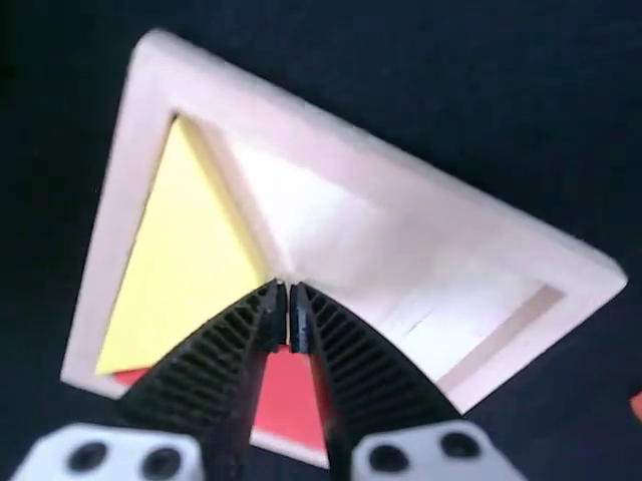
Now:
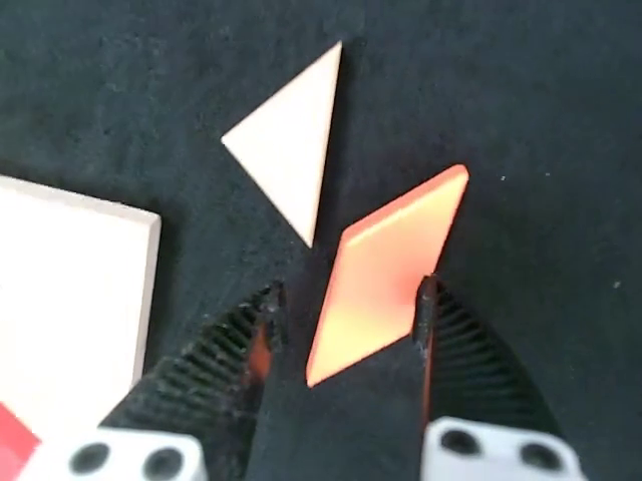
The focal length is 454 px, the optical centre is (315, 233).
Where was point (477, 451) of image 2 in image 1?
on the gripper
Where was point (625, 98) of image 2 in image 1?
out of view
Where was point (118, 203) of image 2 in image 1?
[568, 232]
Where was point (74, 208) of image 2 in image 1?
[539, 235]
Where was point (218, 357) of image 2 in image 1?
on the gripper
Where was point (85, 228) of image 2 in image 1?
[533, 253]
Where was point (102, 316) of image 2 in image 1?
[485, 324]
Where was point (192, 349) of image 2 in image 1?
on the gripper
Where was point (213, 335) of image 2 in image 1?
on the gripper
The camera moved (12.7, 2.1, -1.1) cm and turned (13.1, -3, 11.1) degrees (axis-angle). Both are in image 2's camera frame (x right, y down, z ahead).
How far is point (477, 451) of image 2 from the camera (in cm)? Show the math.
Match in image 1: it moves with the camera, so can't triangulate
Estimated depth ≈ 7.4 cm
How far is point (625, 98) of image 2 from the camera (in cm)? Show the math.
Match in image 1: out of view, so can't triangulate
Estimated depth ≈ 11.7 cm
